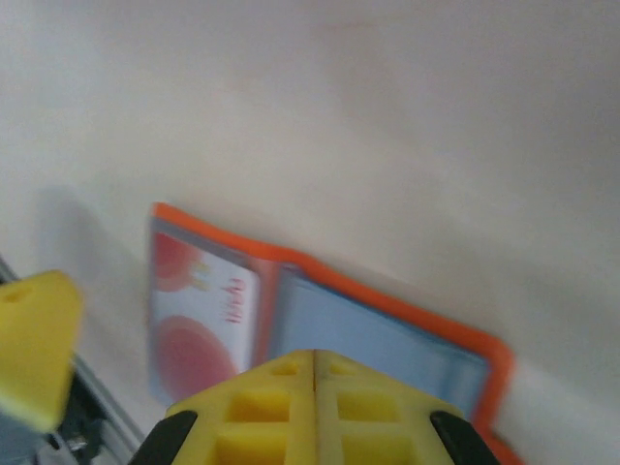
**Question:** I'm trying to figure out how much farther back the surface at (46, 386) is than the surface at (350, 393). Any idea? I need it in millimetres. A rough figure will do.
**Answer:** Around 30 mm, I think.

**Question:** What's the depth to the surface at (574, 52)? I need it in millimetres. A rough figure will do.
**Answer:** I'd say 79 mm.

**Question:** From where this photo was taken, how far away is the surface at (326, 170)? I need it in millimetres. A rough figure will do.
**Answer:** Approximately 120 mm.

**Question:** Does the surface at (62, 91) lie farther from the camera than the surface at (524, 200)? Reply YES or NO.
**Answer:** YES.

**Question:** Let me know the depth of the surface at (380, 206). I need it in millimetres. A rough figure will do.
**Answer:** Close to 112 mm.

**Question:** Please compute the straight-line distance between the surface at (380, 206) and the surface at (62, 91). I need it in millimetres. A rough figure will do.
**Answer:** Roughly 195 mm in a straight line.

